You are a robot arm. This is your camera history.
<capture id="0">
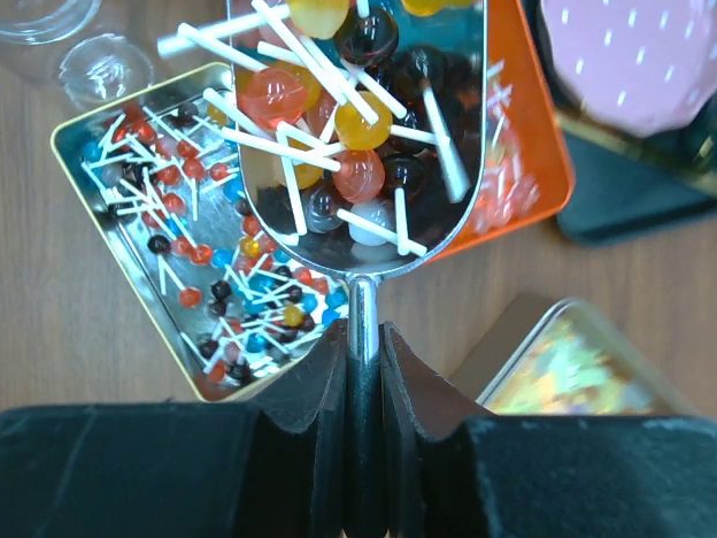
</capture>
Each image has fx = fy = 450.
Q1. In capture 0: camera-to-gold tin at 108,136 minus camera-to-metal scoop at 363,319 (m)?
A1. approx. 0.178 metres

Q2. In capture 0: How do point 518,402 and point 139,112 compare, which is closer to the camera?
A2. point 139,112

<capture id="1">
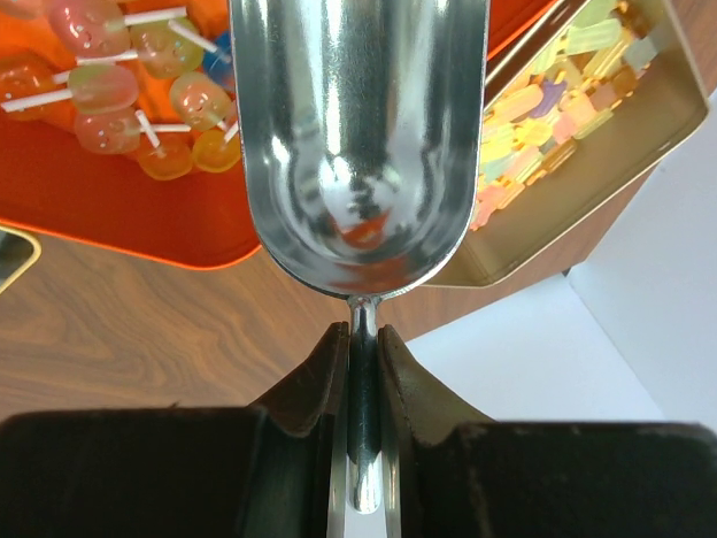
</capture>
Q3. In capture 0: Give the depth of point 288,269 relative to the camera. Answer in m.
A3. approx. 0.325 metres

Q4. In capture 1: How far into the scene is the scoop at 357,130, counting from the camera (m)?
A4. approx. 0.105 metres

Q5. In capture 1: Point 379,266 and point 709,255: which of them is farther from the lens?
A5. point 709,255

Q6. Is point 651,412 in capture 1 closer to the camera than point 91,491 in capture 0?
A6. no

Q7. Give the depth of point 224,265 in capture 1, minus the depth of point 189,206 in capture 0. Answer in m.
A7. -0.123 metres

